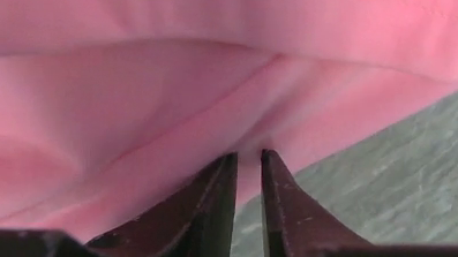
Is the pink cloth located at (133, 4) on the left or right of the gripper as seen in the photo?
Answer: left
